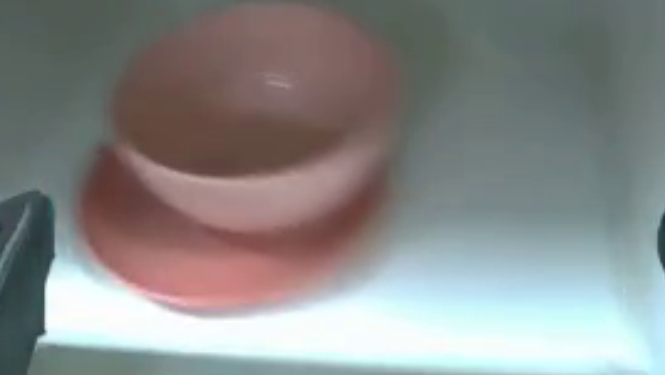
For grasp planning: is the width of the pink bowl at pixel <259, 95> less than 10cm? Reply YES or NO.

NO

The pink bowl at pixel <259, 95> remains still. In the picture, must the red plate at pixel <202, 269> travel down or up to get to it?

up

With the gripper camera fixed, should the red plate at pixel <202, 269> be shifted right or left to centre it horizontally?

right

